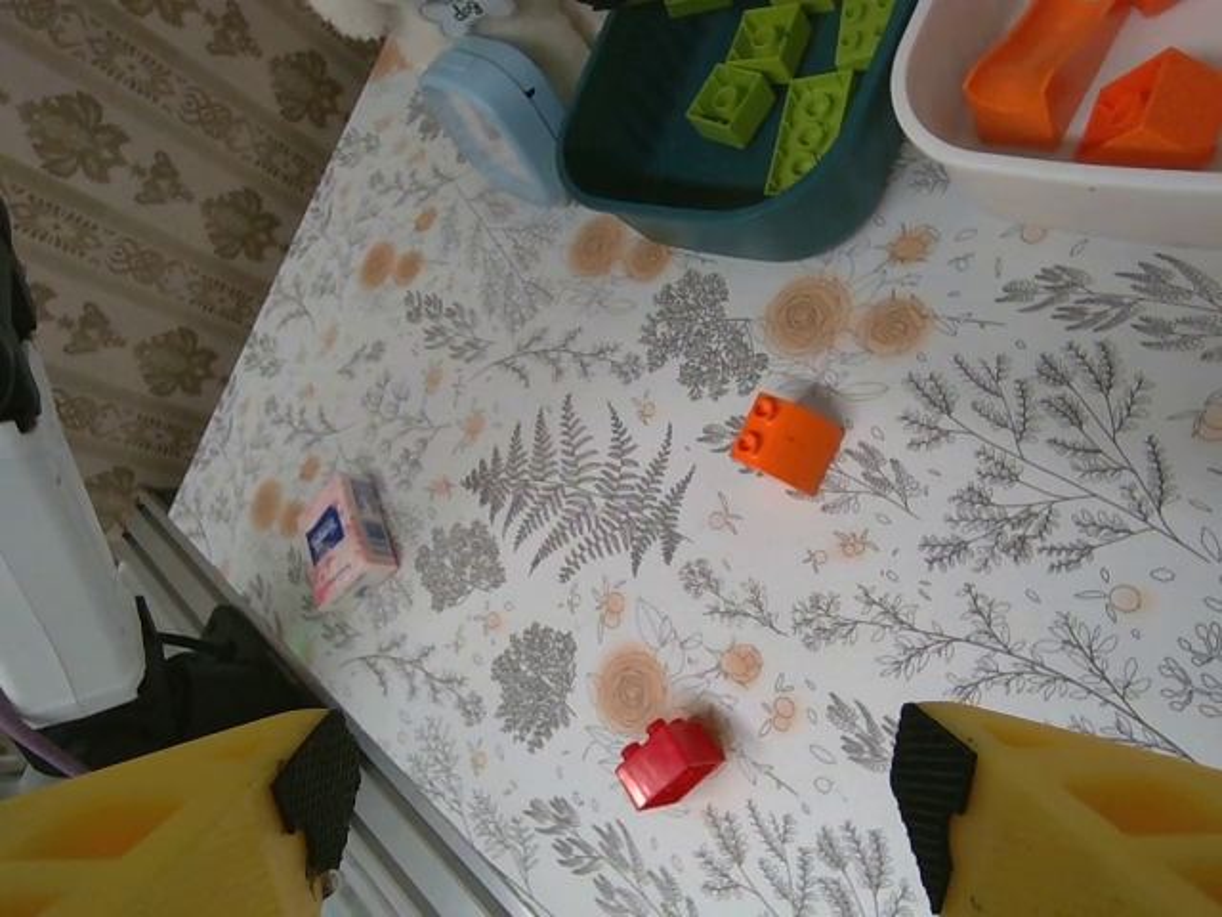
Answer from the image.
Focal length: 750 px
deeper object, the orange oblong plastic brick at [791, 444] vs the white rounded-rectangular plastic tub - the orange oblong plastic brick
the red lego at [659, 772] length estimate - 4 cm
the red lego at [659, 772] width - 3 cm
